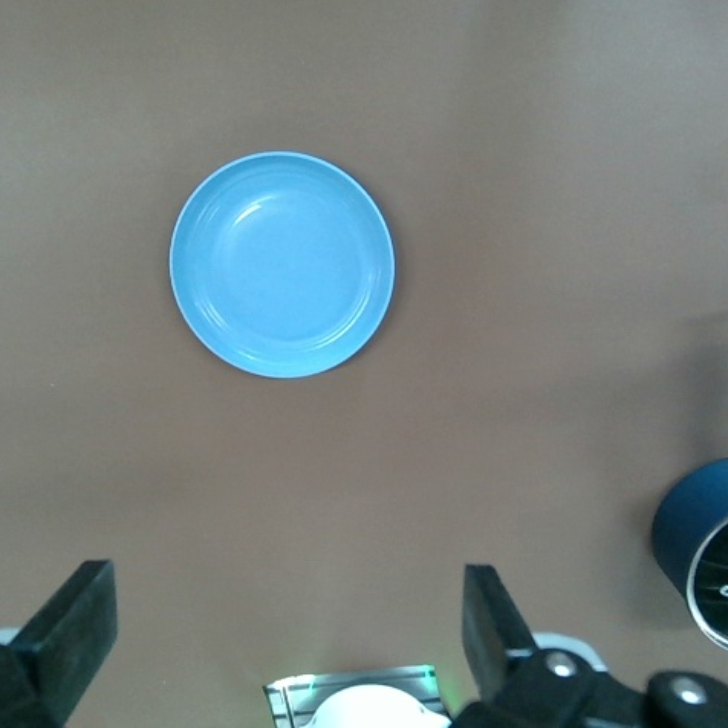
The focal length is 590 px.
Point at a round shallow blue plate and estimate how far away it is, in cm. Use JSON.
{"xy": [280, 247], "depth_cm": 53.7}
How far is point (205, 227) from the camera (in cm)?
53.1
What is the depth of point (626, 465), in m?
0.59
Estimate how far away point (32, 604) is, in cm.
66.4
